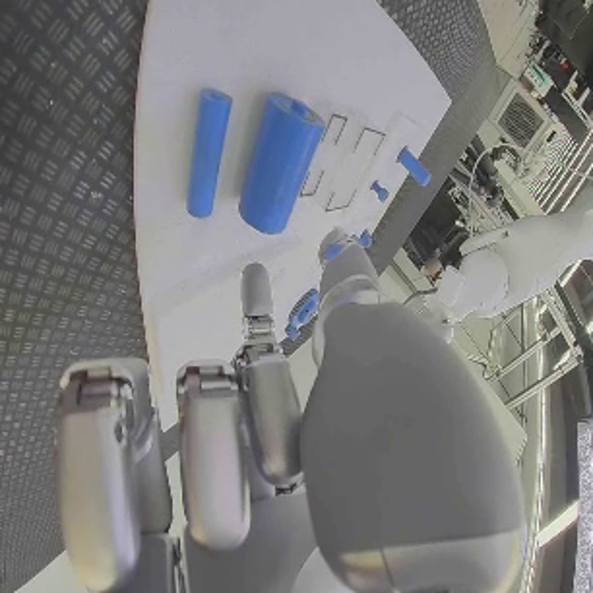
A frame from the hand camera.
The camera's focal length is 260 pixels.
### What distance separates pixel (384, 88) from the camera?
Approximately 7.4 inches.

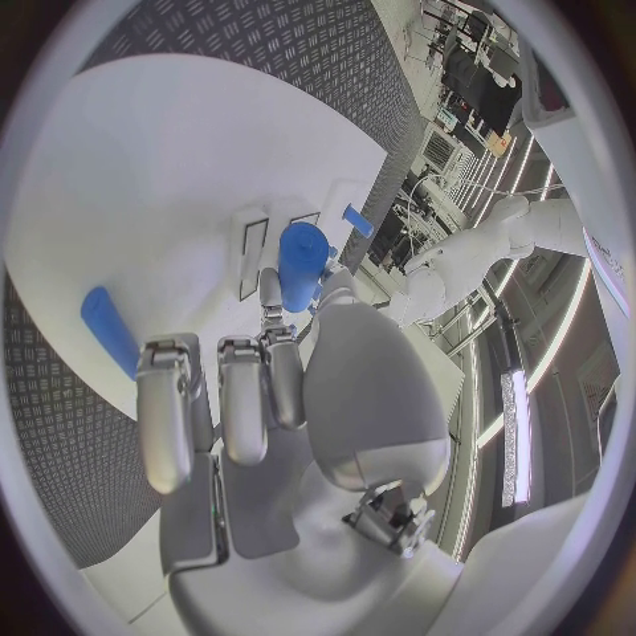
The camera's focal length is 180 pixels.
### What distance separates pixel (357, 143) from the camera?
Approximately 6.2 inches.

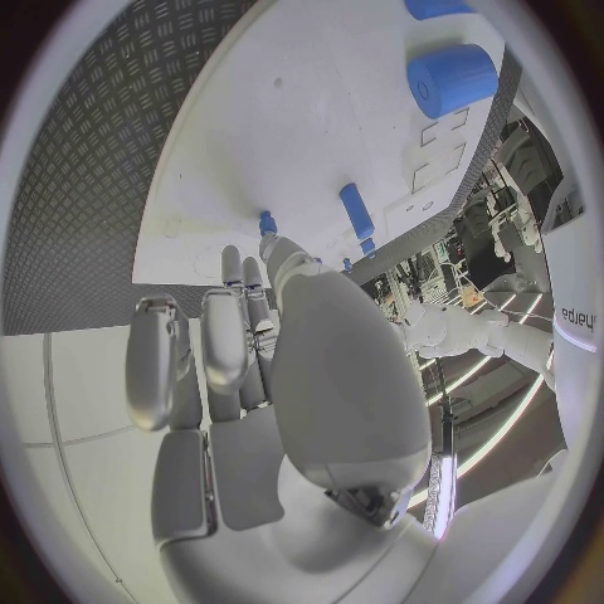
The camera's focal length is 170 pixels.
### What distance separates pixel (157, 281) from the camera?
Approximately 6.3 inches.

